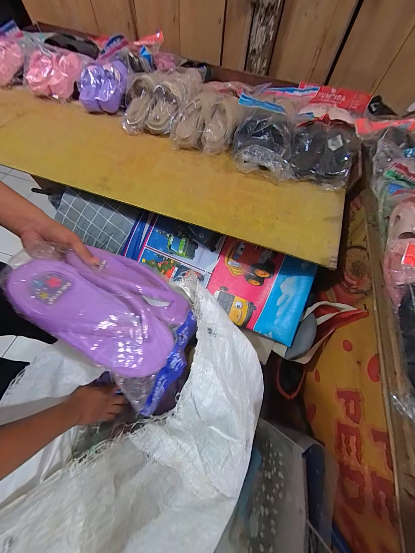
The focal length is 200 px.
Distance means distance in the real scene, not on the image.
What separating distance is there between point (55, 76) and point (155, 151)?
474 millimetres

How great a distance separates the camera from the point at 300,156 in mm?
640

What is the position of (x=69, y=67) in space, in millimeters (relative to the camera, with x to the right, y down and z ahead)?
(-493, -748, 713)

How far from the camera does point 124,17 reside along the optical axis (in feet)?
2.896

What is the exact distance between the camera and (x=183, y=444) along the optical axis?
0.392 m

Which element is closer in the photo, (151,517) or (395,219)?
(151,517)

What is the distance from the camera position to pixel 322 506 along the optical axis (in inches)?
17.08

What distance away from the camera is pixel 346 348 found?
51.1cm

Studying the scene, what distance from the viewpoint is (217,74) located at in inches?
32.18

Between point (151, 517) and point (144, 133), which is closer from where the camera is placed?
point (151, 517)

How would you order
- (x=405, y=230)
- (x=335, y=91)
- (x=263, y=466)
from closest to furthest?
(x=405, y=230) < (x=263, y=466) < (x=335, y=91)

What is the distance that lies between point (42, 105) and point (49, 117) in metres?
0.074

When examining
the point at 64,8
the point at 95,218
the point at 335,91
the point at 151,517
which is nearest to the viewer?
the point at 151,517

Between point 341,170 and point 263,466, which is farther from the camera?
point 341,170

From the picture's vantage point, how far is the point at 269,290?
0.692 m

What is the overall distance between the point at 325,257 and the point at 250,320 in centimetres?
30.3

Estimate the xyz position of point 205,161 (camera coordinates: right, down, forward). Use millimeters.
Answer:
(-6, -385, 670)

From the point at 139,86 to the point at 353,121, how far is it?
2.398 feet

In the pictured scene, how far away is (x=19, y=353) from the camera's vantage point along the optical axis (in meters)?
0.618

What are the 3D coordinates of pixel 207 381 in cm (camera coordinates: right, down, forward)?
(0.0, 19.3, 36.6)

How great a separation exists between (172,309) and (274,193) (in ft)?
1.571

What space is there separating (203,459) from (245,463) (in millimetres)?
89

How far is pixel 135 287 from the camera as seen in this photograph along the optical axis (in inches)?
14.11
